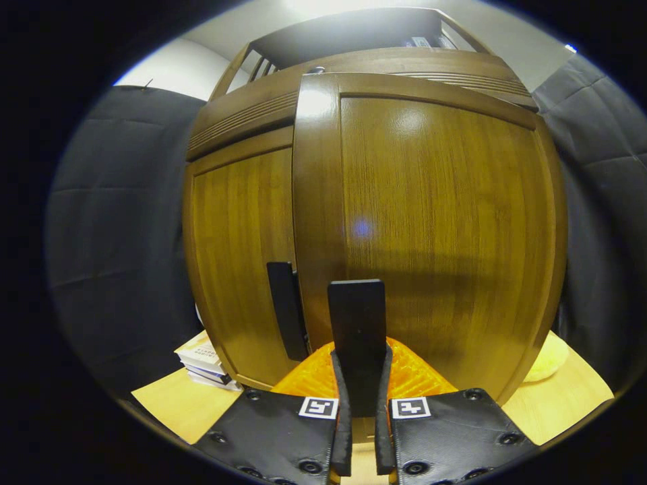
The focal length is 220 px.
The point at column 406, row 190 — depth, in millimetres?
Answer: 162 mm.
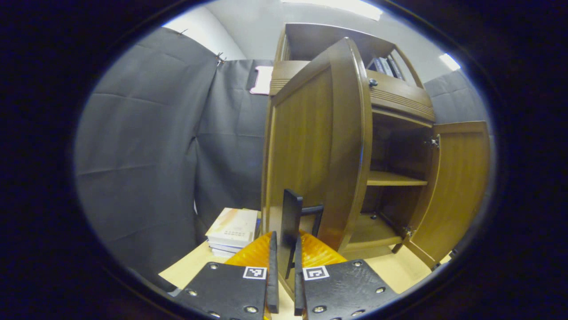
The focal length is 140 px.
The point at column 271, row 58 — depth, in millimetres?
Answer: 1194 mm.
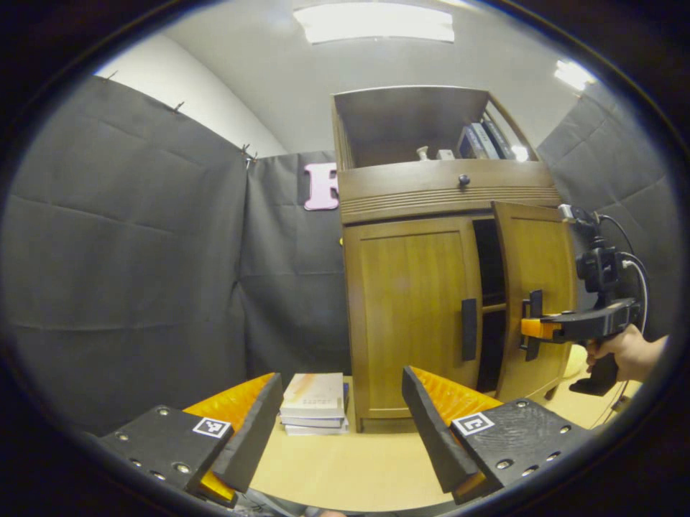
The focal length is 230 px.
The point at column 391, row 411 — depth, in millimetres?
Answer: 424 mm.
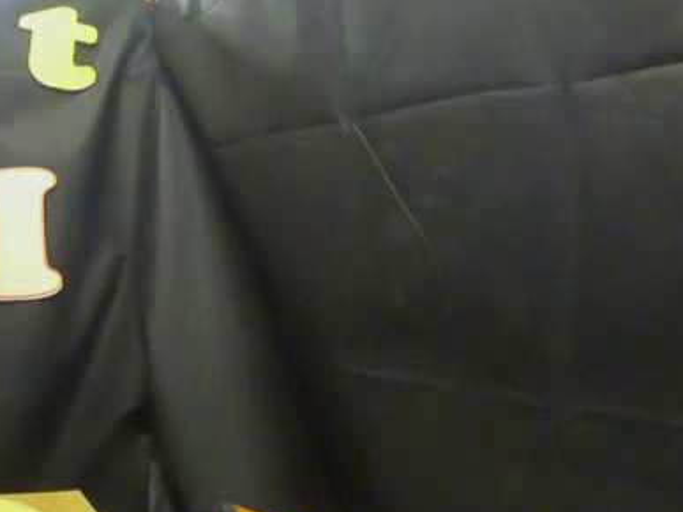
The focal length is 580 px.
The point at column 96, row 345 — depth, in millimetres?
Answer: 1156 mm.
